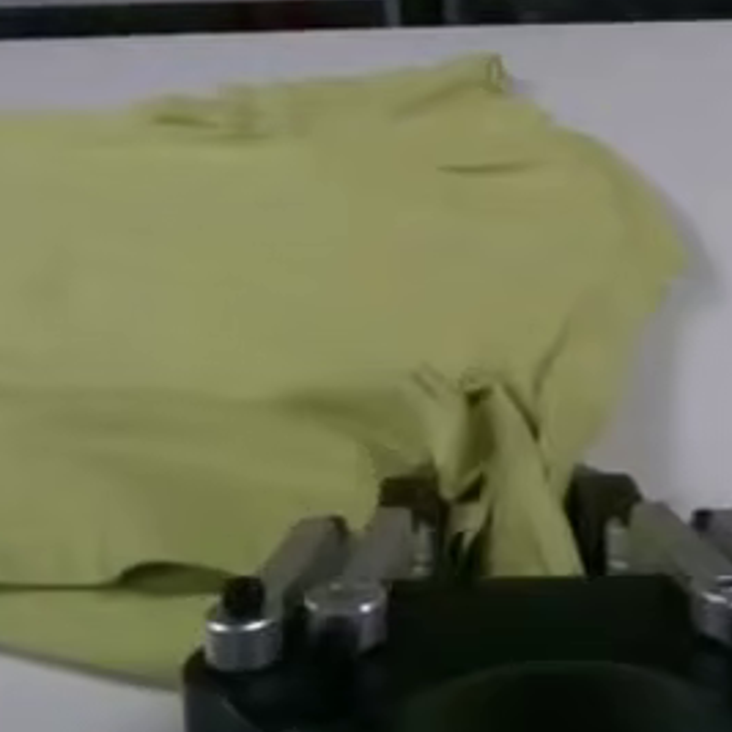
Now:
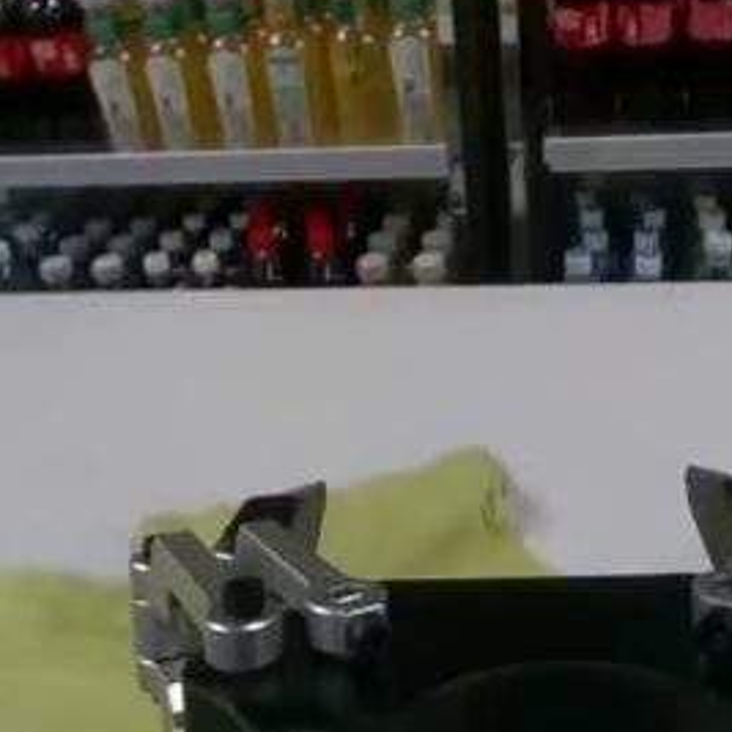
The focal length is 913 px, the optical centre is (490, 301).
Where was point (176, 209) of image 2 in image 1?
hidden
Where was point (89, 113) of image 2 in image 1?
out of view
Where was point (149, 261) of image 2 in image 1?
hidden
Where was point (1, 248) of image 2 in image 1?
out of view
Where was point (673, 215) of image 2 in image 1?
hidden
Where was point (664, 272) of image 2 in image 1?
hidden
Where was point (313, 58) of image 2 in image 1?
out of view
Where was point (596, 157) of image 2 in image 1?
out of view
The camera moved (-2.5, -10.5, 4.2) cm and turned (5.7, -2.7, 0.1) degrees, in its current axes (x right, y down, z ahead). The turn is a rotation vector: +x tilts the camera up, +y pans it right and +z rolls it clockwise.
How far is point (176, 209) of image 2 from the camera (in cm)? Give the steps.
Same point in image 1: hidden, so can't triangulate
Depth ≈ 133.6 cm
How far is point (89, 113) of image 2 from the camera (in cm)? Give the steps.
Same point in image 1: out of view, so can't triangulate
Depth ≈ 111.2 cm
